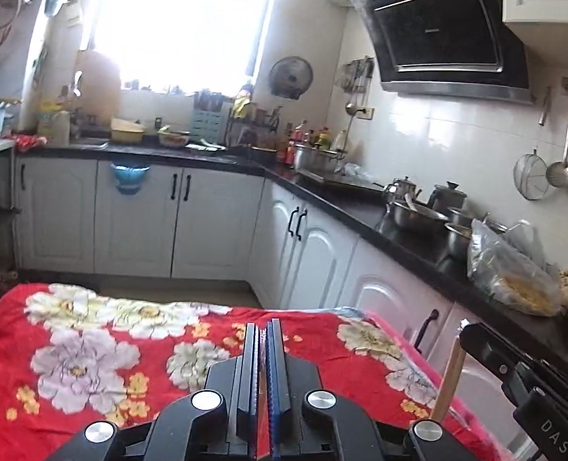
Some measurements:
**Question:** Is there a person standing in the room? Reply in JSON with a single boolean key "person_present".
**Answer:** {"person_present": false}

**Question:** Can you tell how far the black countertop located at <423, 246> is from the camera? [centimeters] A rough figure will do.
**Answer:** Approximately 83 cm.

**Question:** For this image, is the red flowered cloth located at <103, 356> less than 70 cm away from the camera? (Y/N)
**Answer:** Y.

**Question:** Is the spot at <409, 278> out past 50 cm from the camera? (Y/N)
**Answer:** Y.

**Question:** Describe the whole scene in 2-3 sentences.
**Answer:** A black gripper points out over a red cloth with large white and yellow flowers in the foreground. Behind it, pale cabinets with dark handles run along two walls under a dark countertop crowded with pots, bowls, bottles and a plastic bag. A bright window is at the back, and a black range hood and hanging utensils are on the right-hand wall.

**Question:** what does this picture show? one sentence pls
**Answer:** A home kitchen with pale cabinets and a dark countertop, seen past a black gripper held over a red flowered cloth.

